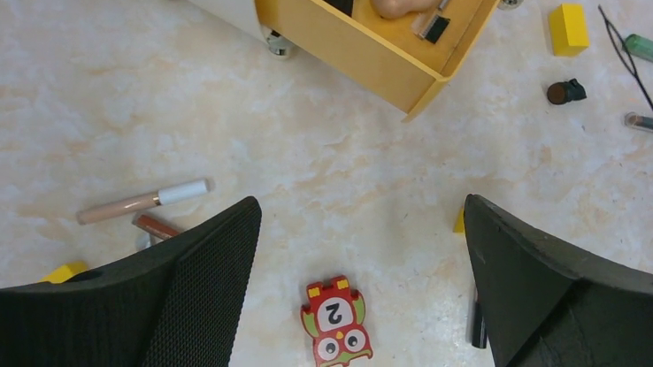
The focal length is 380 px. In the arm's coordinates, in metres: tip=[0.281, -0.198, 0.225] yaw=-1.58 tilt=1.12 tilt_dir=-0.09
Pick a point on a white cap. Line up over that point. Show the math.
White cap: at (192, 189)
Spot straight below the gripper: (324, 230)
Offset right in the image: about -0.116 m
Offset up in the image: about 0.033 m
Image right, in the arm's axes = (cos(yaw), sin(yaw)) = (cos(-1.58), sin(-1.58)) = (-0.009, -1.000)
Image up, in the arm's axes = (-sin(yaw), cos(yaw)) = (1.000, -0.009)
Move = offset right * image right + offset up * image up = -0.116 * (-0.009, -1.000) + 0.033 * (1.000, -0.009) = (0.034, 0.116) m
Target = tip + move = (0.281, -0.198) + (0.034, 0.116) = (0.315, -0.082) m
Length of the move = sqrt(0.034^2 + 0.116^2) = 0.121 m
Already lined up (within 0.02 m)? 0.121 >= 0.02, so no
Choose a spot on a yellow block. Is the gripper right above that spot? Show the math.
Yellow block: at (567, 26)
Spot straight below the gripper: (324, 230)
Offset right in the image: about 0.249 m
Offset up in the image: about 0.214 m
Image right, in the arm's axes = (cos(yaw), sin(yaw)) = (cos(-1.58), sin(-1.58)) = (-0.009, -1.000)
Image up, in the arm's axes = (-sin(yaw), cos(yaw)) = (1.000, -0.009)
Move = offset right * image right + offset up * image up = 0.249 * (-0.009, -1.000) + 0.214 * (1.000, -0.009) = (0.212, -0.251) m
Target = tip + move = (0.281, -0.198) + (0.212, -0.251) = (0.493, -0.449) m
Length of the move = sqrt(0.212^2 + (-0.251)^2) = 0.329 m
Lined up (within 0.02 m)? 0.329 >= 0.02, so no
